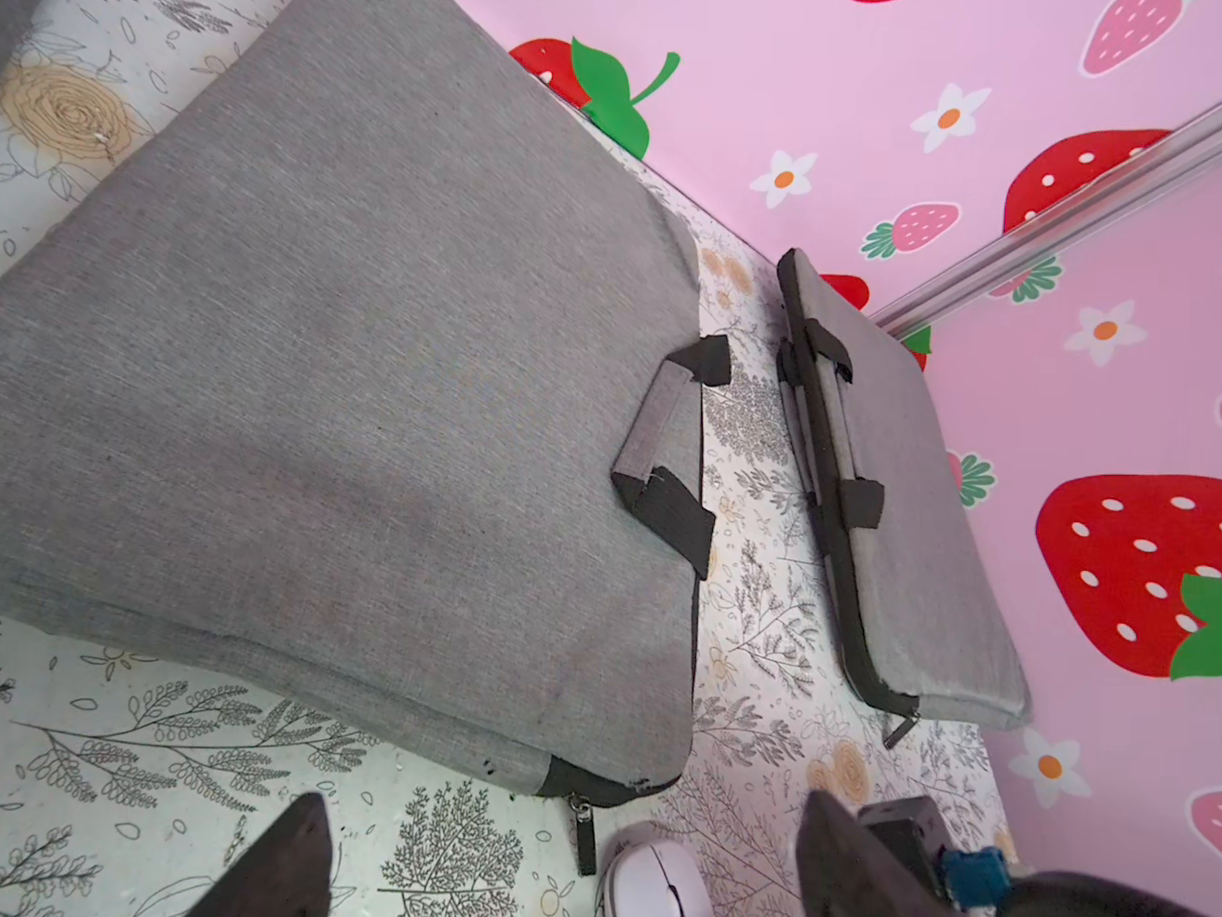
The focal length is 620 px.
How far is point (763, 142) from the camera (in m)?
0.587
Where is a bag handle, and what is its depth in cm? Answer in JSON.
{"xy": [659, 500], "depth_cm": 31.9}
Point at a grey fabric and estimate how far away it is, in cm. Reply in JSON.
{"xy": [249, 446], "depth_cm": 20.7}
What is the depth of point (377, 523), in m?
0.228
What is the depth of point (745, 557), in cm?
42.9
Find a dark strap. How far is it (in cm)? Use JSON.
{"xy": [857, 492], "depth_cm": 47.9}
